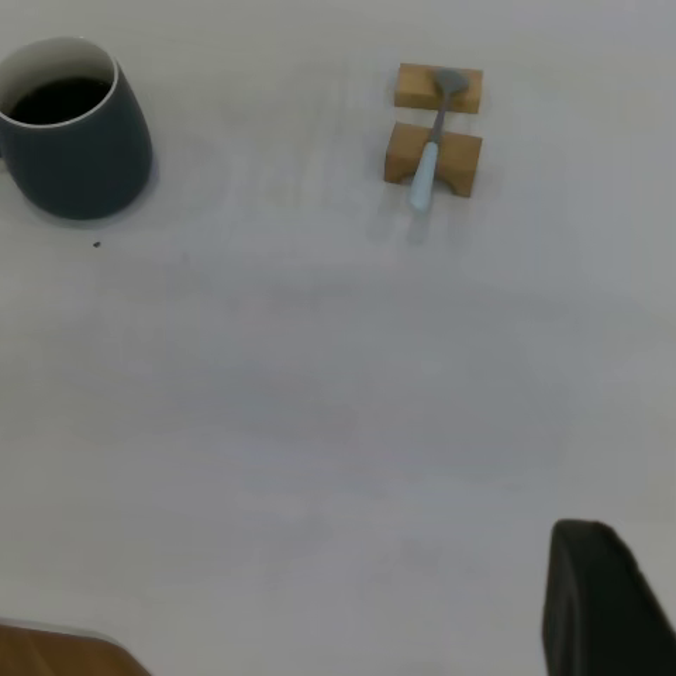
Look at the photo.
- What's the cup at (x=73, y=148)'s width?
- 94 millimetres
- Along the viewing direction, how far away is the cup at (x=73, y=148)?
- 514 millimetres
